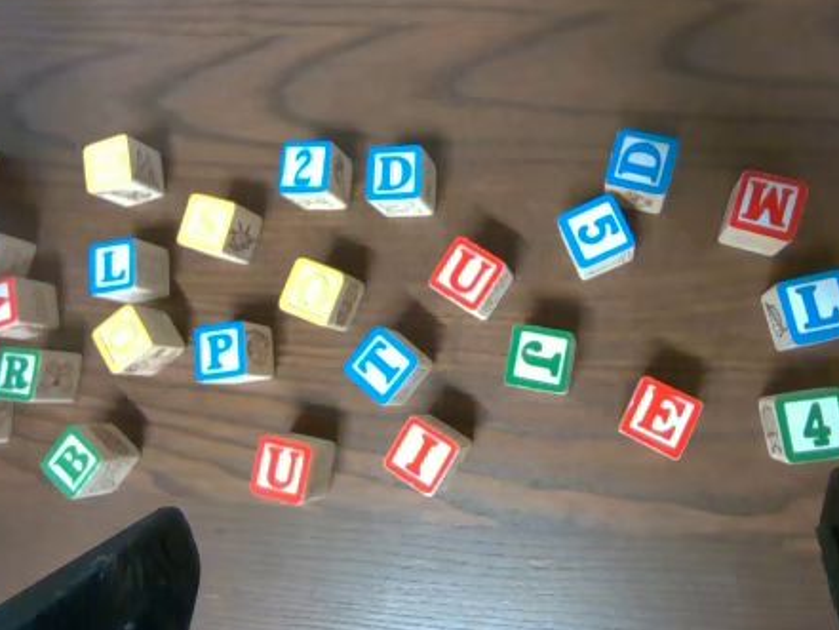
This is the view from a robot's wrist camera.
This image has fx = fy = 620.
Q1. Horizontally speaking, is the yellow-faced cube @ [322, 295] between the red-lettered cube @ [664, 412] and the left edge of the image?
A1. yes

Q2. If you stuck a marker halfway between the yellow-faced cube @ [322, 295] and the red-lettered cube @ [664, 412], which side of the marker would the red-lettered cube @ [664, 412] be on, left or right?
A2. right

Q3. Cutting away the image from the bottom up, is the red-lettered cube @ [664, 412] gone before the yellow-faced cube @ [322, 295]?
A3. yes

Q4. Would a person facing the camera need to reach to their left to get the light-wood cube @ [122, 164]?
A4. no

